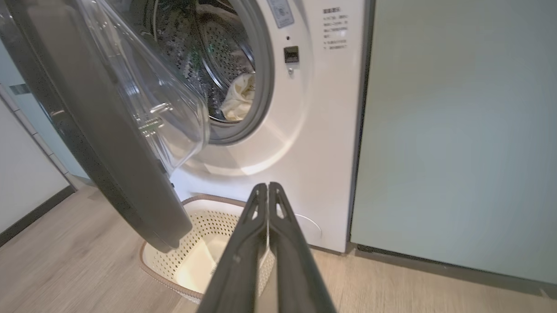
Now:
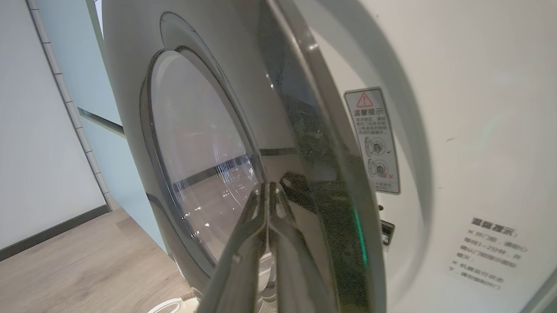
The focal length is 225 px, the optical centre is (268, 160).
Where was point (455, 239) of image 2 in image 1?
[320, 27]
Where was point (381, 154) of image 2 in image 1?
[278, 0]
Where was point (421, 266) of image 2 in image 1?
[313, 57]
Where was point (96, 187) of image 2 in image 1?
[53, 169]
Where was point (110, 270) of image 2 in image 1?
[101, 229]
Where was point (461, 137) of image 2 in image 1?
out of view
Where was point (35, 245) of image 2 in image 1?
[12, 238]
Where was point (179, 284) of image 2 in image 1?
hidden
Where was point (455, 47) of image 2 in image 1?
out of view
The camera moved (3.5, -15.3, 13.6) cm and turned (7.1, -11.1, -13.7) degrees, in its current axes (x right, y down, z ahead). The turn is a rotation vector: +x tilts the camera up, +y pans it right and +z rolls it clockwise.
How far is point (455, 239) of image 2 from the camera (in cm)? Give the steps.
Same point in image 1: (320, 27)
Lens distortion: too large to triangulate
Depth by eye: about 13.3 cm
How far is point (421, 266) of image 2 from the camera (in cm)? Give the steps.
Same point in image 1: (313, 57)
Lens distortion: small
With the camera's turn undone = (313, 57) rotated by (-7.1, 11.1, 13.7) degrees = (378, 102)
Shift in y = 102 - 266 = -164 px
Pixels from centre = 102 - 160 = -58 px
Depth = (focal length * move down - pixels from centre * move ahead) / shift = (225 * (-15.3) - (-58) * 13.6) / (-164) = (-3442.5 - (-788.8)) / (-164) = -2653.7 / (-164) = 16.2 cm
